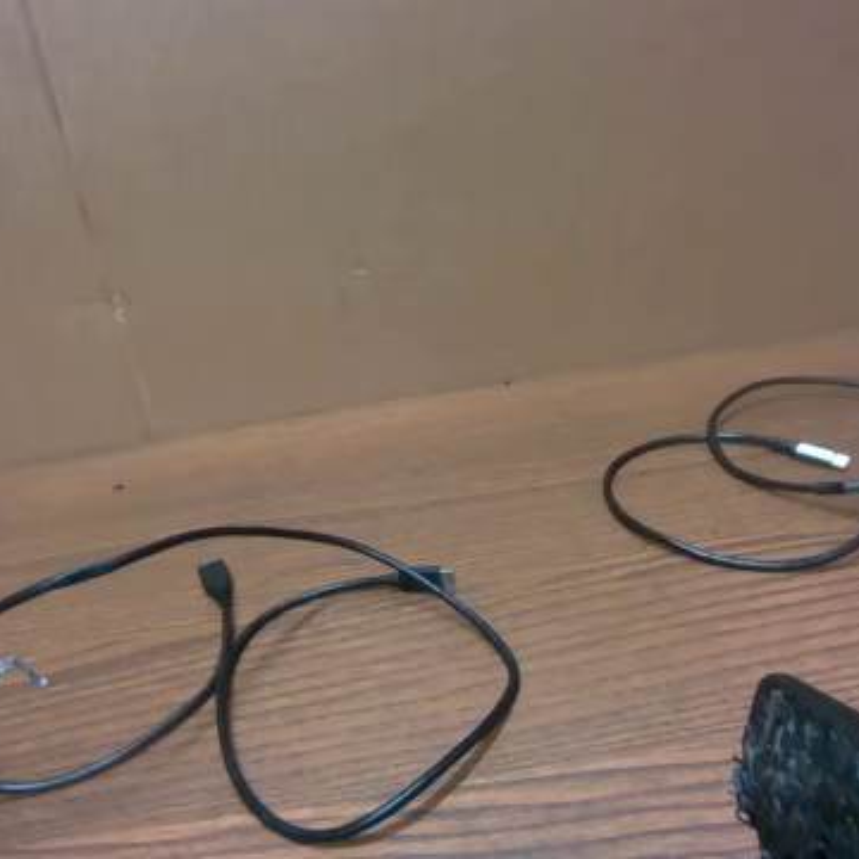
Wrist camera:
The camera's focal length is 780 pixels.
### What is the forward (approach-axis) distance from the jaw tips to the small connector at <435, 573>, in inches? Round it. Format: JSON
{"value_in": 11}

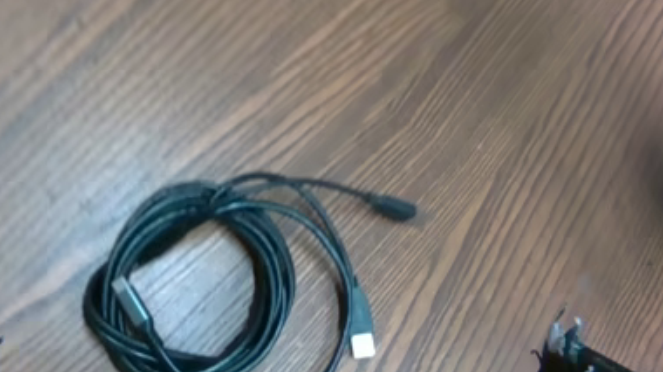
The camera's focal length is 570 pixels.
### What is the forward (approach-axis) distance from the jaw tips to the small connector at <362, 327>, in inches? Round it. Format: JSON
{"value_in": 8}

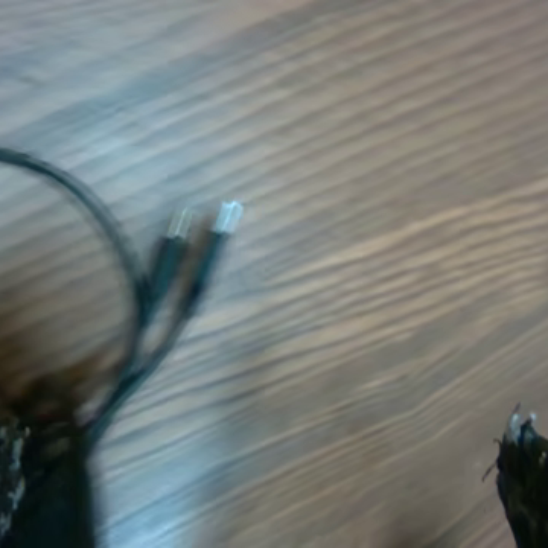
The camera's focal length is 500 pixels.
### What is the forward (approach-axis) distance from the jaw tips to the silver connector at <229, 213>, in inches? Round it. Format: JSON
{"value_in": 6}

